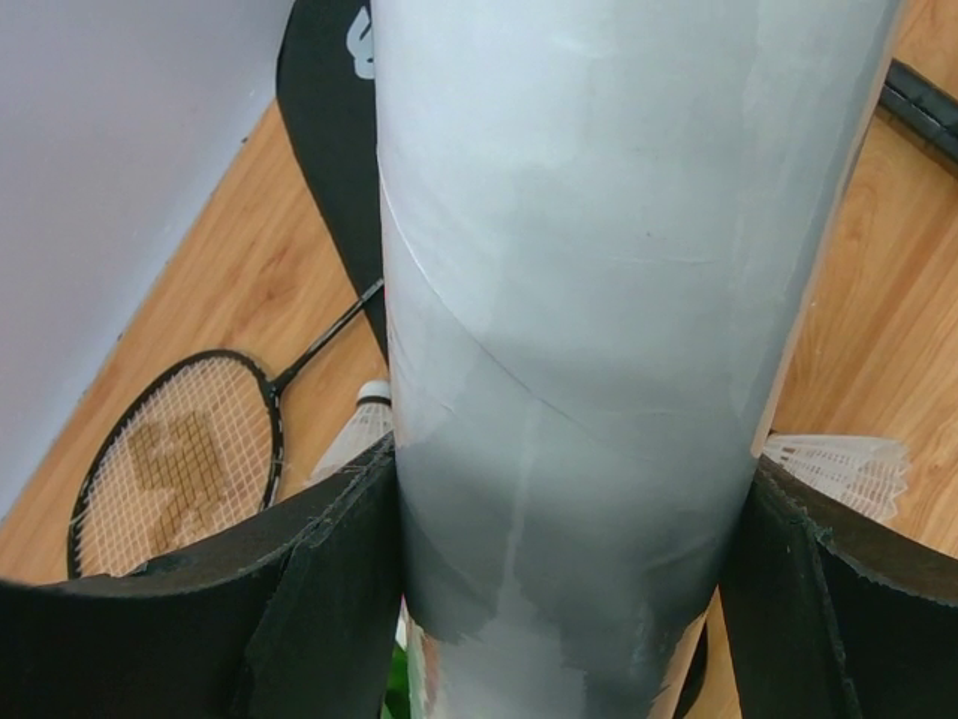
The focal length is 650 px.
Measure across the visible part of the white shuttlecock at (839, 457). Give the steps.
Actual span ≈ 5.7 cm
Endpoints: (793, 434), (904, 490)
Span in the image = sqrt((904 - 793)^2 + (490 - 434)^2) = 124 px
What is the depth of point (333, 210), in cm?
51.5
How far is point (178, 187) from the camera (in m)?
0.61
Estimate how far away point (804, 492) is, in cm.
10.7
